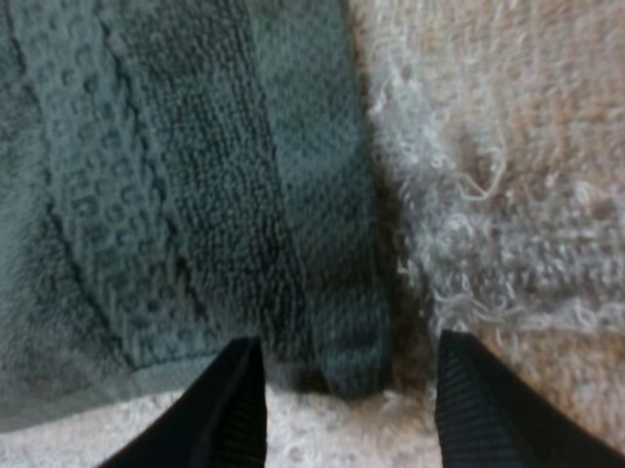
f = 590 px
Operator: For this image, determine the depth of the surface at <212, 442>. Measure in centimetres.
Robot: 7.2 cm
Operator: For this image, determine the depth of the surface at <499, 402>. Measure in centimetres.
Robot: 10.7 cm
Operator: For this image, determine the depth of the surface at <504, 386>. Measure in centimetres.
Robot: 11.2 cm
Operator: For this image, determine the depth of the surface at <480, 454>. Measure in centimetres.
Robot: 11.3 cm
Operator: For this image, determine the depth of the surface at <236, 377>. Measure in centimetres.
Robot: 8.5 cm
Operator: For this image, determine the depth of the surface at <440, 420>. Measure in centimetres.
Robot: 14.2 cm
